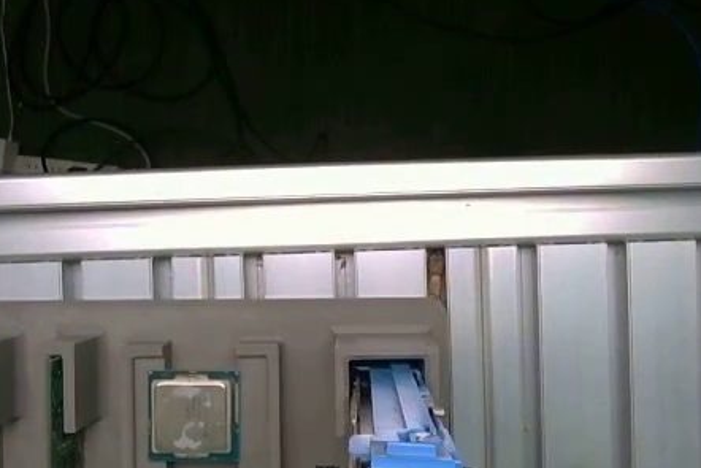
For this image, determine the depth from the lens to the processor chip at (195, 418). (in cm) 25.4cm
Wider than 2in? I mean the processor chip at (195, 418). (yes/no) No
